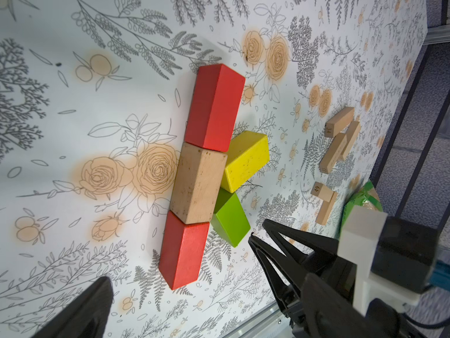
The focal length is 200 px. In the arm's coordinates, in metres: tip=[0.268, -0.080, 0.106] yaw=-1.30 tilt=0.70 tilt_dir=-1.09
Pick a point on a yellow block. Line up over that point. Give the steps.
Yellow block: at (248, 148)
Going straight down, the gripper lands at: (134, 209)
Offset right in the picture ~ 0.100 m
Offset up in the picture ~ 0.039 m
Picture right, in the arm's axes = (cos(yaw), sin(yaw)) = (cos(-1.30), sin(-1.30)) = (0.267, -0.964)
Picture up, in the arm's axes = (-sin(yaw), cos(yaw)) = (0.964, 0.267)
Move = offset right * picture right + offset up * picture up = 0.100 * (0.267, -0.964) + 0.039 * (0.964, 0.267) = (0.064, -0.086) m
Target = tip + move = (0.268, -0.080) + (0.064, -0.086) = (0.332, -0.166) m
Distance to move = sqrt(0.064**2 + (-0.086)**2) = 0.107 m
Lined up to begin with (within 0.02 m)? 0.107 >= 0.02, so no
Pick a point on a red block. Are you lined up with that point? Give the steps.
Red block: at (219, 84)
Going straight down, the gripper lands at: (134, 209)
Offset right in the picture ~ 0.060 m
Offset up in the picture ~ 0.089 m
Picture right, in the arm's axes = (cos(yaw), sin(yaw)) = (cos(-1.30), sin(-1.30)) = (0.267, -0.964)
Picture up, in the arm's axes = (-sin(yaw), cos(yaw)) = (0.964, 0.267)
Move = offset right * picture right + offset up * picture up = 0.060 * (0.267, -0.964) + 0.089 * (0.964, 0.267) = (0.102, -0.034) m
Target = tip + move = (0.268, -0.080) + (0.102, -0.034) = (0.370, -0.114) m
Distance to move = sqrt(0.102**2 + (-0.034)**2) = 0.108 m
Lined up (within 0.02 m)? 0.108 >= 0.02, so no
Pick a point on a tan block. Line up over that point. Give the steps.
Tan block: at (202, 163)
Going straight down, the gripper lands at: (134, 209)
Offset right in the picture ~ 0.045 m
Offset up in the picture ~ 0.036 m
Picture right, in the arm's axes = (cos(yaw), sin(yaw)) = (cos(-1.30), sin(-1.30)) = (0.267, -0.964)
Picture up, in the arm's axes = (-sin(yaw), cos(yaw)) = (0.964, 0.267)
Move = offset right * picture right + offset up * picture up = 0.045 * (0.267, -0.964) + 0.036 * (0.964, 0.267) = (0.047, -0.034) m
Target = tip + move = (0.268, -0.080) + (0.047, -0.034) = (0.315, -0.114) m
Distance to move = sqrt(0.047**2 + (-0.034)**2) = 0.058 m
Lined up to begin with (within 0.02 m)? 0.058 >= 0.02, so no
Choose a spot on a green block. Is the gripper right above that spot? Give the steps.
Green block: at (229, 221)
Going straight down, the gripper lands at: (134, 209)
Offset right in the picture ~ 0.080 m
Offset up in the picture ~ -0.027 m
Picture right, in the arm's axes = (cos(yaw), sin(yaw)) = (cos(-1.30), sin(-1.30)) = (0.267, -0.964)
Picture up, in the arm's axes = (-sin(yaw), cos(yaw)) = (0.964, 0.267)
Move = offset right * picture right + offset up * picture up = 0.080 * (0.267, -0.964) + (-0.027) * (0.964, 0.267) = (-0.005, -0.084) m
Target = tip + move = (0.268, -0.080) + (-0.005, -0.084) = (0.263, -0.164) m
Distance to move = sqrt((-0.005)**2 + (-0.084)**2) = 0.084 m
Lined up (within 0.02 m)? 0.084 >= 0.02, so no
